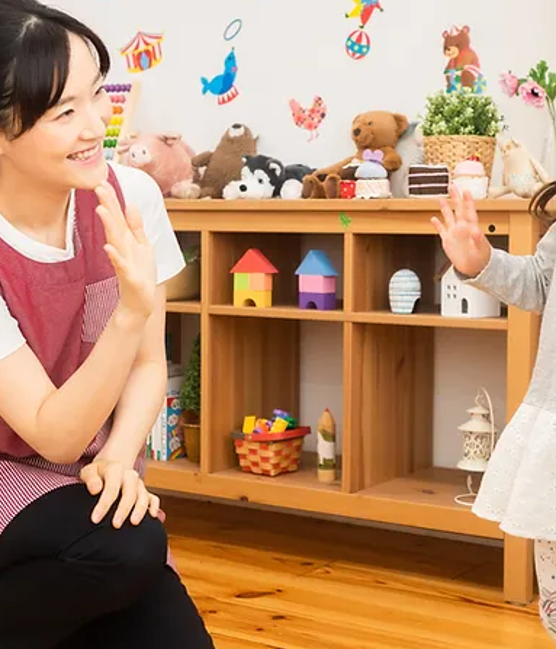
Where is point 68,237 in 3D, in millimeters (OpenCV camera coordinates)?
(-292, -122, 1596)

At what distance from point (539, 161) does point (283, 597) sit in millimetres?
1023

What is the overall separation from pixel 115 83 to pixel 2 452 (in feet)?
5.60

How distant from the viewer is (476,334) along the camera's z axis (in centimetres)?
250

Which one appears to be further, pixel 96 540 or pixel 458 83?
pixel 458 83

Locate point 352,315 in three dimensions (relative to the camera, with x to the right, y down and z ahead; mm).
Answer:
(150, -18, 2297)

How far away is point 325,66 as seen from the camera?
268 centimetres

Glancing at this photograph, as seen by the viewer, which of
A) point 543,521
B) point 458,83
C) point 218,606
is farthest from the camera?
point 458,83

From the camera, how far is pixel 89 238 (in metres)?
1.62

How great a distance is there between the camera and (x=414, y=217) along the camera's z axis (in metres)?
2.21

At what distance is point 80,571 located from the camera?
1449 millimetres

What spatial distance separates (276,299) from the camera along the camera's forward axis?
104 inches

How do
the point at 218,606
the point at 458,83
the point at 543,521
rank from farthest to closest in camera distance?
the point at 458,83, the point at 218,606, the point at 543,521

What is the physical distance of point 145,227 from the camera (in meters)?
1.71

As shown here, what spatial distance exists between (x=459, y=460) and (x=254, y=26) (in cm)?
117

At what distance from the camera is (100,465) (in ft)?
5.00

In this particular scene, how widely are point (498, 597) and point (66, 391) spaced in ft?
3.50

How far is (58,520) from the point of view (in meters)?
1.47

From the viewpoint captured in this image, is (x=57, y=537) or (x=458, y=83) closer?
(x=57, y=537)

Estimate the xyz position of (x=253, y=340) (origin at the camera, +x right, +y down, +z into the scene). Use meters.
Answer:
(-0.06, 0.04, 2.62)

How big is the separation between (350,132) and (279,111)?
0.22 metres

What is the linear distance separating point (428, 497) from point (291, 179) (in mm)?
796
